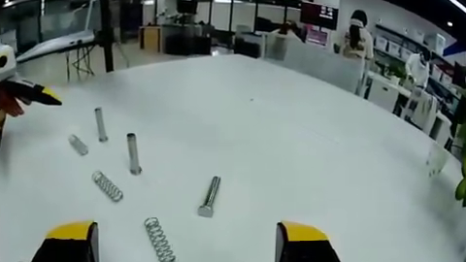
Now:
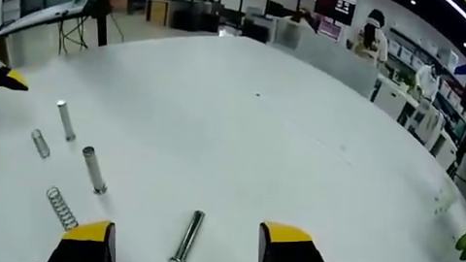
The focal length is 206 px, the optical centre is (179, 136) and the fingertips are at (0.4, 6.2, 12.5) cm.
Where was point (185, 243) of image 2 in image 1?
[210, 196]
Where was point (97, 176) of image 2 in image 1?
[135, 159]
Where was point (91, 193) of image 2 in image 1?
[129, 174]
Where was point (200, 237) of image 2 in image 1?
[220, 193]
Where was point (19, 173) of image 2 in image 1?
[61, 167]
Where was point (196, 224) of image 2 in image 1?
[216, 184]
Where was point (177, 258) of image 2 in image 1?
[205, 206]
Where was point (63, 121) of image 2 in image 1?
[98, 125]
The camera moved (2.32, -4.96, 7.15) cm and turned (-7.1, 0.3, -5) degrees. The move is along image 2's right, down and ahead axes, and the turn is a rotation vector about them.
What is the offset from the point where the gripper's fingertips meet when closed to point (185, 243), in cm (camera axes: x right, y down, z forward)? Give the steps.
Match in image 1: (210, 196)
Lens distortion: too large to triangulate
Depth ≈ 16.6 cm
Right of the camera ≈ 0.6 cm
Down from the camera ≈ 9.5 cm
From the fingertips = (right, down, depth) - fingertips = (0.6, 9.5, 16.6) - (0.4, 6.2, 12.5) = (0.2, 3.3, 4.1) cm
Between the fingers? no
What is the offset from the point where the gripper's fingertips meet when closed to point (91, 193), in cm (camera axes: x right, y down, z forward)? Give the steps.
Match in image 1: (129, 174)
Lens distortion: too large to triangulate
Depth ≈ 20.3 cm
Right of the camera ≈ -9.5 cm
Down from the camera ≈ 6.2 cm
From the fingertips = (right, down, depth) - fingertips = (-9.5, 6.2, 20.3) - (0.4, 6.2, 12.5) = (-9.9, 0.0, 7.8) cm
Between the fingers? no
